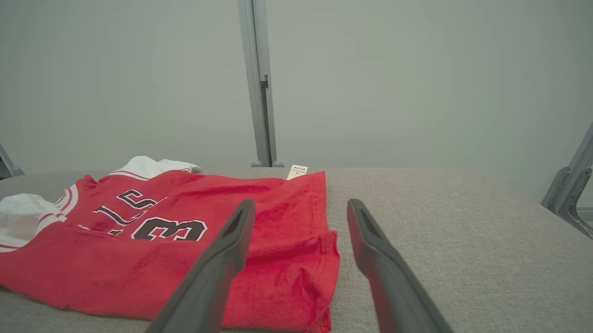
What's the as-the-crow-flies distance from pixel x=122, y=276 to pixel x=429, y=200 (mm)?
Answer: 362 millimetres
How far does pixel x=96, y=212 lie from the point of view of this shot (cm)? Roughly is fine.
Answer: 26 centimetres
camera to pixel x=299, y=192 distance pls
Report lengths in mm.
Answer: 287 millimetres
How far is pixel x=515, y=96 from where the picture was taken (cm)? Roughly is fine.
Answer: 63 centimetres
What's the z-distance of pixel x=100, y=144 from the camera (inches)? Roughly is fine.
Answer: 31 inches
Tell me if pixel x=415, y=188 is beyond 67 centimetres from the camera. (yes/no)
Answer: no
